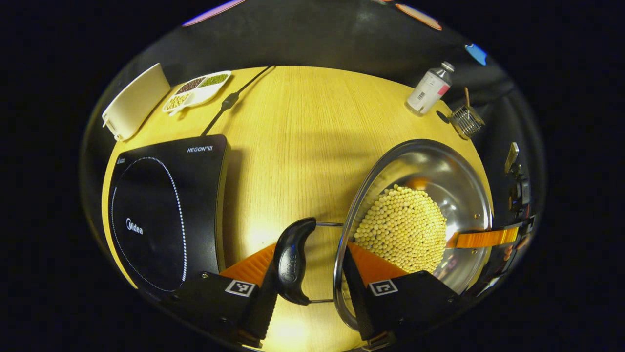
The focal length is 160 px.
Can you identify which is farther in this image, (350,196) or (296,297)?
(350,196)

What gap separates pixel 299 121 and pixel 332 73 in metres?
0.22

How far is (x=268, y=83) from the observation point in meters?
0.25

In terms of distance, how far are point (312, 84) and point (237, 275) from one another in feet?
1.14

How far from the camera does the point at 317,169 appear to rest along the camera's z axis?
19.4cm

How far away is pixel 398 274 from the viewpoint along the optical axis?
0.238ft

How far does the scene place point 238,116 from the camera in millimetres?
212

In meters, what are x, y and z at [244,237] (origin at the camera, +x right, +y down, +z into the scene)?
(-0.076, 0.074, 0.152)

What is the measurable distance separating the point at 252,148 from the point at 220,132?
68 millimetres

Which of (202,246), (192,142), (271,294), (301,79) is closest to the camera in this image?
(271,294)

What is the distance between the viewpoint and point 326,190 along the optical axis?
18.6 centimetres

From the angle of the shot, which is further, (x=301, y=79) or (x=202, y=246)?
(x=301, y=79)

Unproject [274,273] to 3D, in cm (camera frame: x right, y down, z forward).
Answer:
(-2.7, 7.7, 9.1)

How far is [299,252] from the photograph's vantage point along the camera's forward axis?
10.3cm

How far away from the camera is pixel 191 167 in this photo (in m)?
0.12

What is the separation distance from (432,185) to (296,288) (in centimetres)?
23.4

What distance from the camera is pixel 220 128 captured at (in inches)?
7.89
